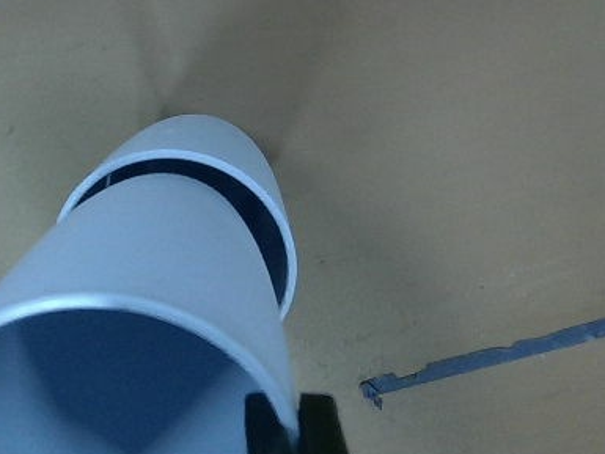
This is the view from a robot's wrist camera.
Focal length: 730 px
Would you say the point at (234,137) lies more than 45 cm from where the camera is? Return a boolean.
false
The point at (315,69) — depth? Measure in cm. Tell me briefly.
Looking through the camera, the point at (315,69) is about 31.1 cm away.
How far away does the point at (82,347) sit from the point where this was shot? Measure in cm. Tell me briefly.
The point at (82,347) lies at roughly 20.3 cm from the camera.
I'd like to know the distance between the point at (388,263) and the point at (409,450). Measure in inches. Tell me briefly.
The distance separating the point at (388,263) and the point at (409,450) is roughly 4.1 in.
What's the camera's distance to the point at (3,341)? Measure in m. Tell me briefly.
The point at (3,341) lies at roughly 0.173 m from the camera.
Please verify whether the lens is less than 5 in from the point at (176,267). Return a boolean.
false
